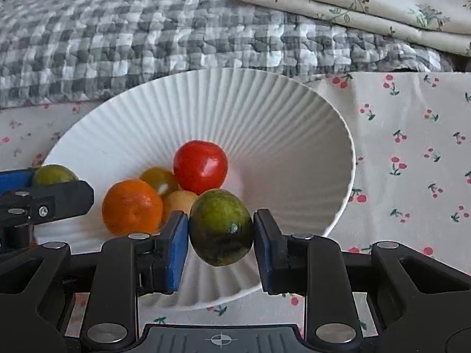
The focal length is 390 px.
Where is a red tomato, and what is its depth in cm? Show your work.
Position in the image: (199, 164)
Edges: (173, 167), (227, 167)
Size in pixels = 227 − 173 = 54 px
Actual size ≈ 3.6 cm
Distance from the camera = focal length × actual size ÷ size in pixels = 390 × 3.6 ÷ 54 = 26.0 cm
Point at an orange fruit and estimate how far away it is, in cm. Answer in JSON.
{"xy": [133, 206], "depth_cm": 22.0}
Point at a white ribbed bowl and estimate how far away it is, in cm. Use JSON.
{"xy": [289, 150], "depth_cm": 26.5}
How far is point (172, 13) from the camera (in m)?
0.411
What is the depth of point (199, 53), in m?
0.368
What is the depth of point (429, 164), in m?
0.254
